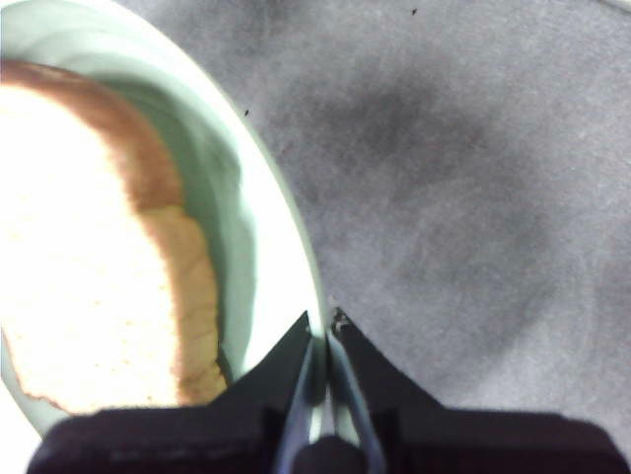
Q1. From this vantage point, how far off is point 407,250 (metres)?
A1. 0.234 meters

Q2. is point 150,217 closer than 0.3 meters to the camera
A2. Yes

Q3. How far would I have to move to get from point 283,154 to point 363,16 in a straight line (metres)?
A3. 0.095 meters

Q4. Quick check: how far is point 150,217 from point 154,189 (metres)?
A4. 0.010 meters

